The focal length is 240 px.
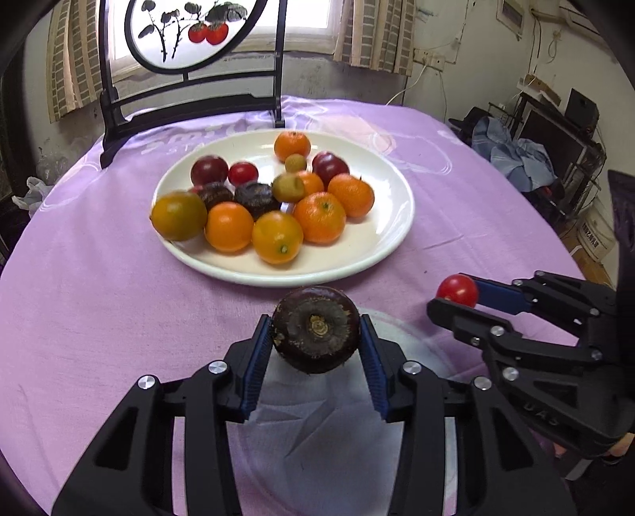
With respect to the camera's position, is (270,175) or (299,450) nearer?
(299,450)

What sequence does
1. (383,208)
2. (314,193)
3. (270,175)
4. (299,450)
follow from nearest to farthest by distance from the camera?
(299,450), (314,193), (383,208), (270,175)

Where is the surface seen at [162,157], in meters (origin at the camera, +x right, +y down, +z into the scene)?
(-0.225, -0.154, 0.288)

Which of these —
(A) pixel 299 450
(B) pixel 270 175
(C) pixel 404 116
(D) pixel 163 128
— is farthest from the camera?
(C) pixel 404 116

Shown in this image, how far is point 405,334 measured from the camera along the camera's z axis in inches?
6.42

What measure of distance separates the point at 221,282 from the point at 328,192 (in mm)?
118

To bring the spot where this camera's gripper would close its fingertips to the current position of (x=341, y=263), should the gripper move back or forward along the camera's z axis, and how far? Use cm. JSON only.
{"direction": "forward", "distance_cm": 5.9}

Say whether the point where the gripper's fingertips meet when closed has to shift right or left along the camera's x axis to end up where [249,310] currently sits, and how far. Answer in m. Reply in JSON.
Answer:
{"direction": "left", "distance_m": 0.045}

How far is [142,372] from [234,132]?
373 mm

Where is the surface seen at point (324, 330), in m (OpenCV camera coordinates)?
(0.005, 0.030, 0.106)

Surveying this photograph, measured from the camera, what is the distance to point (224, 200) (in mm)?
180

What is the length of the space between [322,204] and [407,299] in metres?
0.101

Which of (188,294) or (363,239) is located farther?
(363,239)

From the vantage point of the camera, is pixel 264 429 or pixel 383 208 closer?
pixel 264 429

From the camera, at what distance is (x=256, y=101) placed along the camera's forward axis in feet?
1.210

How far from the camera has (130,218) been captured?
210 mm

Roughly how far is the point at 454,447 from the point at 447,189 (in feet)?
1.013

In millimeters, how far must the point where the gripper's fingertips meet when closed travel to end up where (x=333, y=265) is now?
67

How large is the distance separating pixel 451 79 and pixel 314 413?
145.8 centimetres

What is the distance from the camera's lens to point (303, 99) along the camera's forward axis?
0.488 meters

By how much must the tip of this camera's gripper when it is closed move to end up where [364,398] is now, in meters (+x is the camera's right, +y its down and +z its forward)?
(0.032, 0.051, 0.002)

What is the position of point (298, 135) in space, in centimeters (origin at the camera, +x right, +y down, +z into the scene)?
(-1.9, -15.3, 26.8)

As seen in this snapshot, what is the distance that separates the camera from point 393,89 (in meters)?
0.893

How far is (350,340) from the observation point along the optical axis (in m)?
0.104

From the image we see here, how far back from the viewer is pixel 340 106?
460 mm

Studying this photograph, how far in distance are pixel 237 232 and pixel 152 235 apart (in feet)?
0.349

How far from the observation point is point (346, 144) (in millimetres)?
290
